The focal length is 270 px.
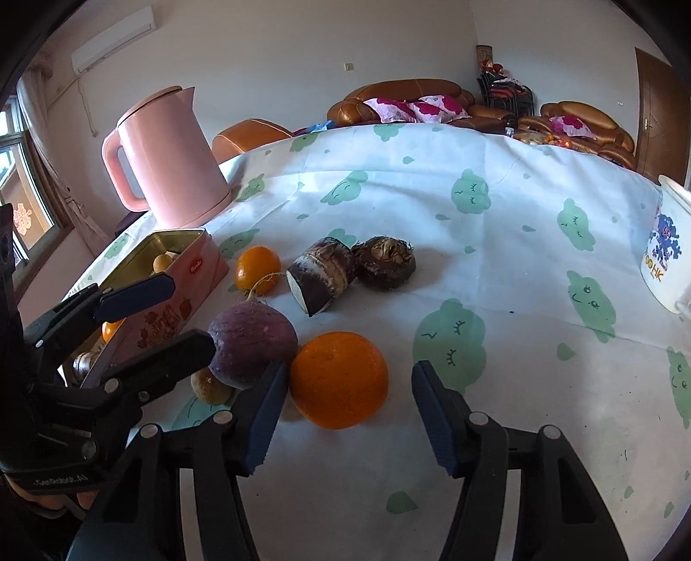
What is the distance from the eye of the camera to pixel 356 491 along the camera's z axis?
0.10 metres

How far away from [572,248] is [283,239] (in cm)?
27.7

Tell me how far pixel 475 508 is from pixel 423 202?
25.5 centimetres

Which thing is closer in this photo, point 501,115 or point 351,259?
point 351,259

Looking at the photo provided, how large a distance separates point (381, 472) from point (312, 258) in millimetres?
126

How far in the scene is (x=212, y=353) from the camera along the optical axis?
0.331 feet

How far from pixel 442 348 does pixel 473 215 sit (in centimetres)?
14.9

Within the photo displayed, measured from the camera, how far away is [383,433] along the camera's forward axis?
0.378 feet

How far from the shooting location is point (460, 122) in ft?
6.65

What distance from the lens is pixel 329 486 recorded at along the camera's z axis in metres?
0.10

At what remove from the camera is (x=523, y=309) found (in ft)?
0.47

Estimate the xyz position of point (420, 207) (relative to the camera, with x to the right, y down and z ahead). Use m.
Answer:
(0.069, -0.086, 0.240)

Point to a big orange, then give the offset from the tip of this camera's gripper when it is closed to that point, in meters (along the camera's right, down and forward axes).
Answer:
(338, 380), offset (-0.005, -0.003, -0.025)

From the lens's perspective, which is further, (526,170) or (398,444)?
(526,170)

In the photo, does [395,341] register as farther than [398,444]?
Yes

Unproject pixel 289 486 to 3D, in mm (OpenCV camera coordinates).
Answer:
(-29, 92, 103)

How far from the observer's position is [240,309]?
12.8cm

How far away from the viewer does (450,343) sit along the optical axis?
14.2cm
